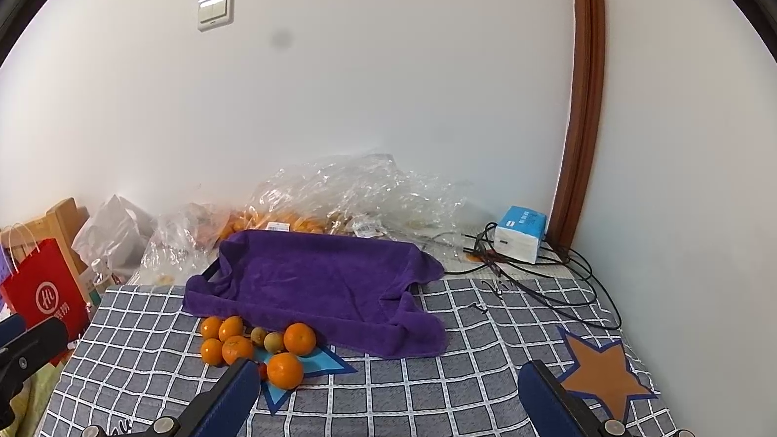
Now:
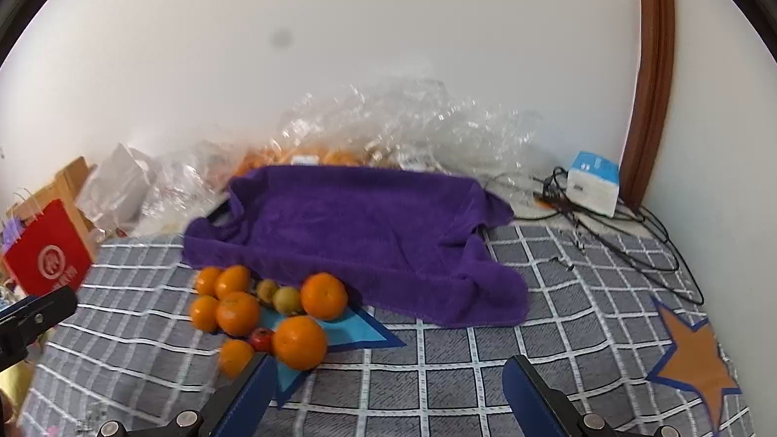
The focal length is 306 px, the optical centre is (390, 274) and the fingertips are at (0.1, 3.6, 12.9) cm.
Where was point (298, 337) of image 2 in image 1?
[284, 366]
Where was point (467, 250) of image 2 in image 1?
[401, 303]
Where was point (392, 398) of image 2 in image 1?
[348, 406]
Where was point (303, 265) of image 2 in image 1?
[283, 317]
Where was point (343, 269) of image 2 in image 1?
[311, 319]
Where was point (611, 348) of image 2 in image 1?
[510, 369]
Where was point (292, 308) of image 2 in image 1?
[277, 348]
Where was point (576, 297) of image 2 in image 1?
[486, 334]
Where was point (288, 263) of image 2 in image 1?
[272, 315]
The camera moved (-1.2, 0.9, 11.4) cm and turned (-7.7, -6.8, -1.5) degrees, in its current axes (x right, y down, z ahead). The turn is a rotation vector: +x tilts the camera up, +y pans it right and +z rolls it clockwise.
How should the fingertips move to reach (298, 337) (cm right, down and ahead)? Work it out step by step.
In image 1: (284, 366)
Lens distortion: too large to triangulate
Estimated depth ≈ 20.9 cm
Right of the camera ≈ -6.6 cm
Down from the camera ≈ 4.5 cm
From the fingertips = (right, down, depth) - fingertips = (-6.6, 4.5, 20.9) - (0.1, 3.6, 12.9) = (-6.7, 0.9, 8.0) cm
If I closed now, would that point be between the fingertips? no
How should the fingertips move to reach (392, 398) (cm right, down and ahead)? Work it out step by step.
In image 1: (348, 406)
Lens distortion: too large to triangulate
Estimated depth ≈ 20.5 cm
Right of the camera ≈ 0.1 cm
Down from the camera ≈ 8.8 cm
From the fingertips = (right, down, depth) - fingertips = (0.1, 8.8, 20.5) - (0.1, 3.6, 12.9) = (0.0, 5.2, 7.6) cm
If I closed now, would that point be between the fingertips? no
